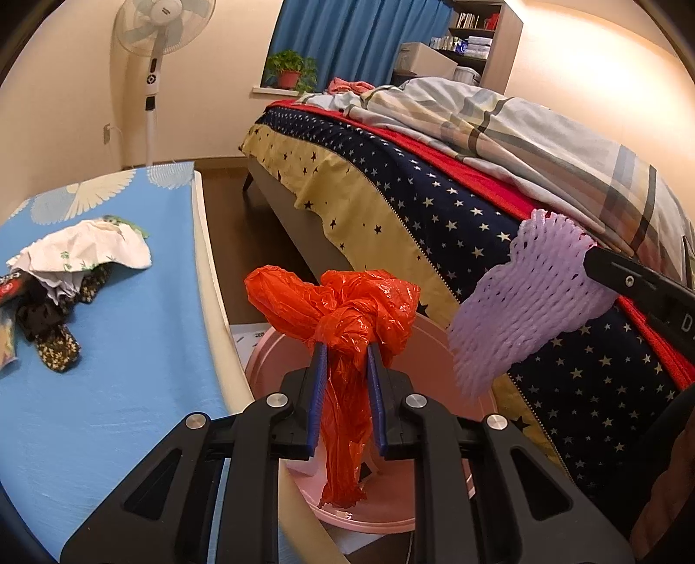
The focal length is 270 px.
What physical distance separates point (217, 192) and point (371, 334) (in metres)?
1.267

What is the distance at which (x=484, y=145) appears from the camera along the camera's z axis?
1.055 ft

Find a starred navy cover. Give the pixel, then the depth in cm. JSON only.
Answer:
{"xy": [435, 208], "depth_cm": 27.6}

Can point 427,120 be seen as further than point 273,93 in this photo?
No

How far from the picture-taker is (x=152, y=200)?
12.08 inches

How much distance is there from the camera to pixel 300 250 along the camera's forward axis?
2.094 ft

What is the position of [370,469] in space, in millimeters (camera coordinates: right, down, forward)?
(39, 326, 387)

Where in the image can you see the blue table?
[109, 369]

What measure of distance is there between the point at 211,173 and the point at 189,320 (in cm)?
140.6

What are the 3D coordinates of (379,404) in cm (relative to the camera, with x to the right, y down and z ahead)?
(1.0, 3.8, 7.8)

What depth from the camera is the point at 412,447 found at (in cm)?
6.3

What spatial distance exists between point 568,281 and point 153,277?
32.7cm

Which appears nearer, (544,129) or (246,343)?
(544,129)

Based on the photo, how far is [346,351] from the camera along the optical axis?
11.6cm

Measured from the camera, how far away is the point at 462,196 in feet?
0.872

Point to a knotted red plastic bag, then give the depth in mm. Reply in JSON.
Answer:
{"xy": [348, 313], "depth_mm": 127}

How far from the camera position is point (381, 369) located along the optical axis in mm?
96

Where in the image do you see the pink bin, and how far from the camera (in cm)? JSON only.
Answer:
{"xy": [269, 365], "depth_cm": 24.3}

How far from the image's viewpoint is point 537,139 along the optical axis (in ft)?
0.887

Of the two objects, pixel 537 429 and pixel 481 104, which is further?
pixel 481 104

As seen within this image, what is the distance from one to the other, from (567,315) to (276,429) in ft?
0.520
